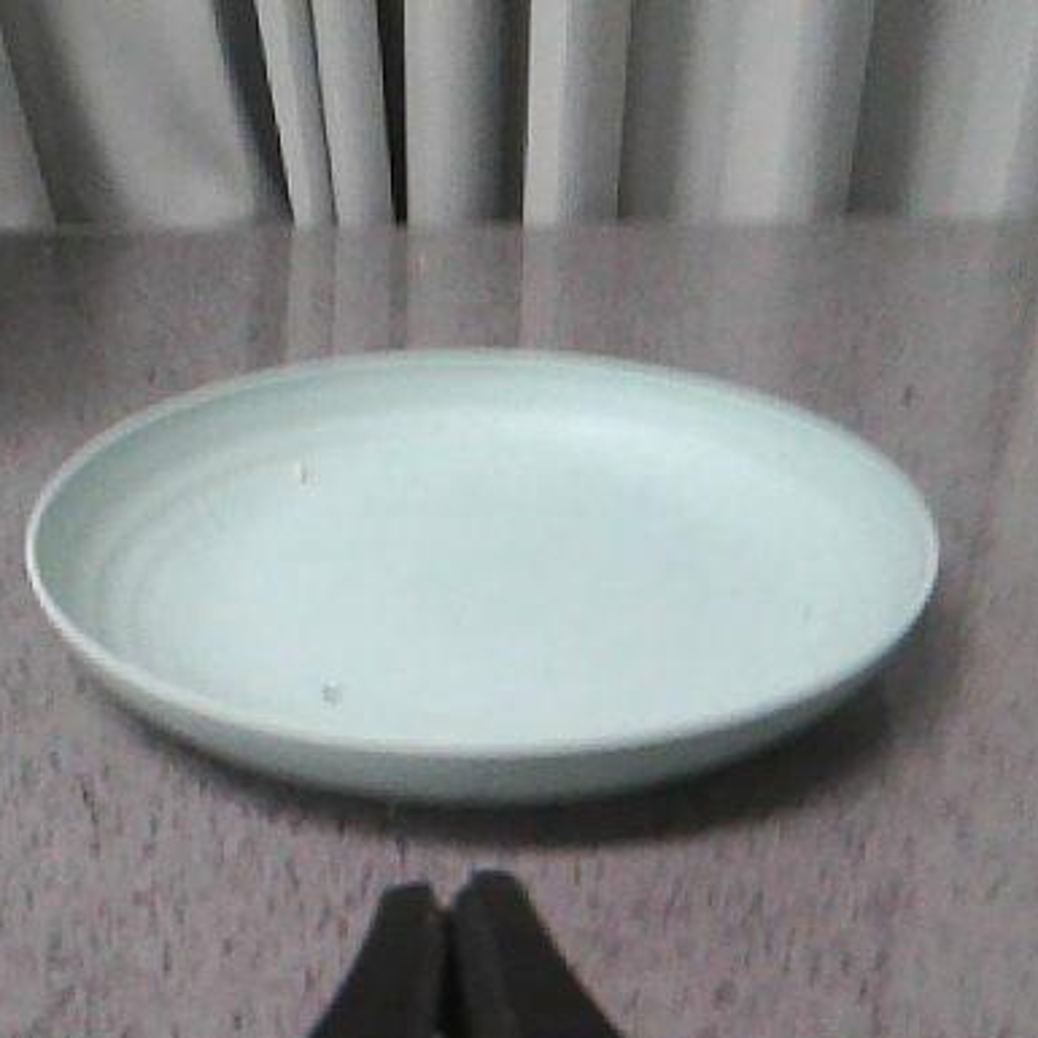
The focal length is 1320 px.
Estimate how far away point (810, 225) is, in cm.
64.1
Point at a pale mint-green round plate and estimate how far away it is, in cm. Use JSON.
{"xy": [489, 578], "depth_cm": 31.7}
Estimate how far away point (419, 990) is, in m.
0.09
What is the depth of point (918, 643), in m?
0.30
